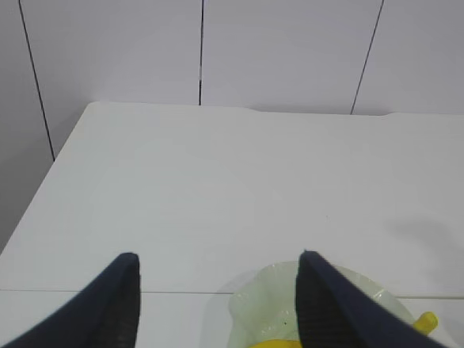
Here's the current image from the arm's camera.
move to the plate at pixel (x=274, y=318) in tool frame = right by 2.9 inches, then down by 10.3 inches, then forward by 11.2 inches
